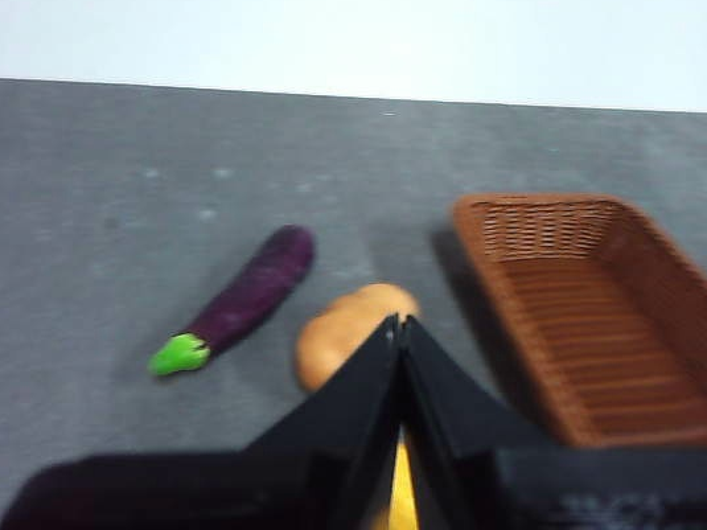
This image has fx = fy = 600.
Tell me which way, left or right, the TCP should go for the basket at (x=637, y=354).
right
Fingertips to the eggplant, what's the distance, in inches?
13 inches
in the cam frame, jaws up or down toward the basket
down
